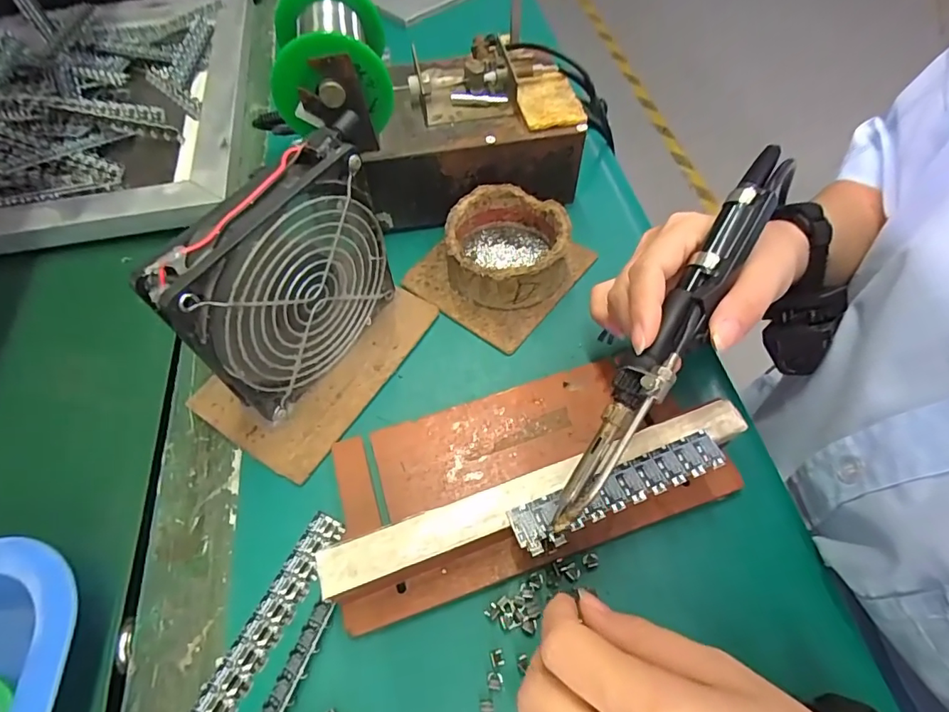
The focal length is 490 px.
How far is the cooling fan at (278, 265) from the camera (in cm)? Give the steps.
Edges: (154, 311), (356, 118)
True size ≈ 15.4 cm
Apparent size = √((356 − 154)² + (311 − 118)²) = 279 px
Depth = focal length × true size / apparent size = 490 × 15.4 / 279 = 27.0 cm
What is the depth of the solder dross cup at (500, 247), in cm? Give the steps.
Edges: (444, 242), (571, 242)
True size ≈ 8.8 cm
Apparent size = 571 − 444 = 127 px
Depth = focal length × true size / apparent size = 490 × 8.8 / 127 = 34.0 cm
